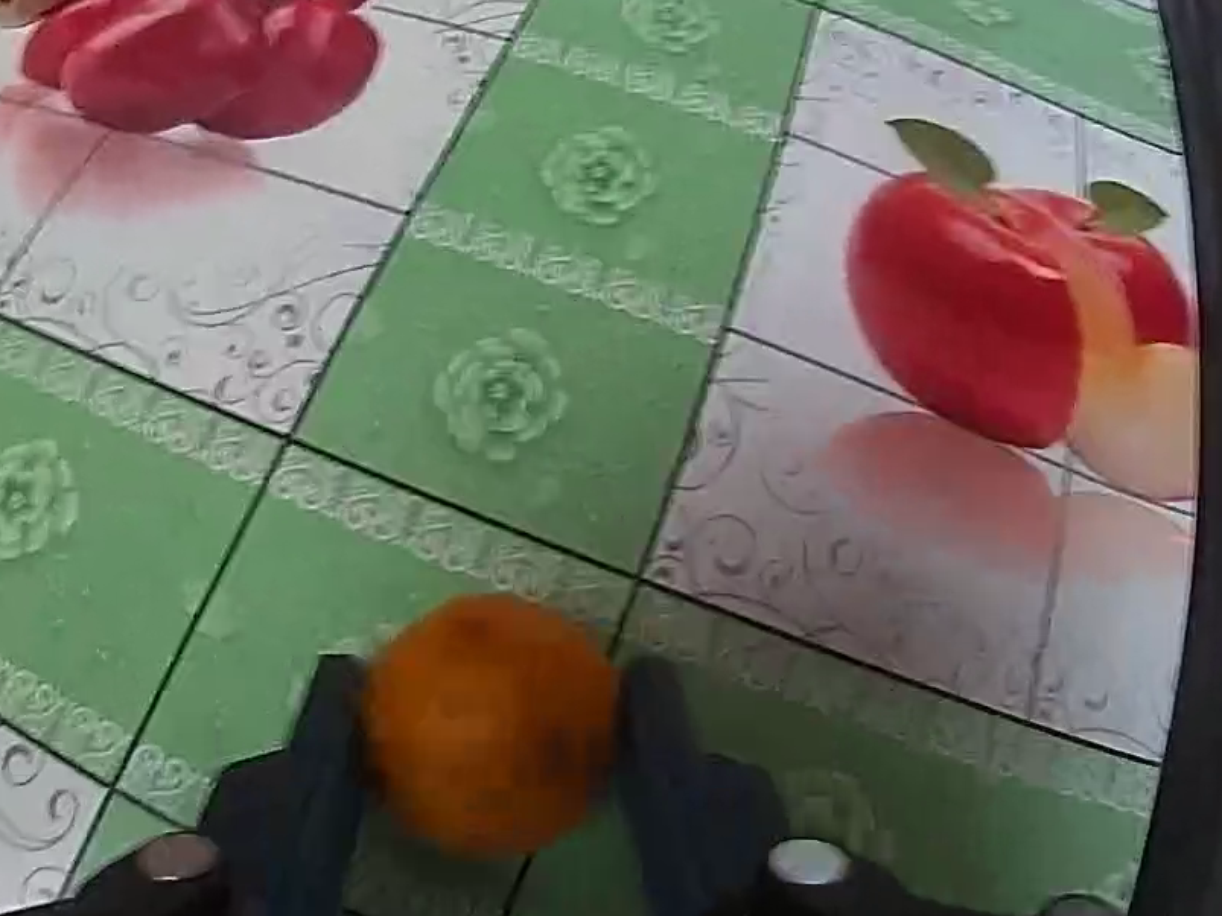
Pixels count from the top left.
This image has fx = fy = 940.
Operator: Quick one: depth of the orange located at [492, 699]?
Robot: 10.1 centimeters
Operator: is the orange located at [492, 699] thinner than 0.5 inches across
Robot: no
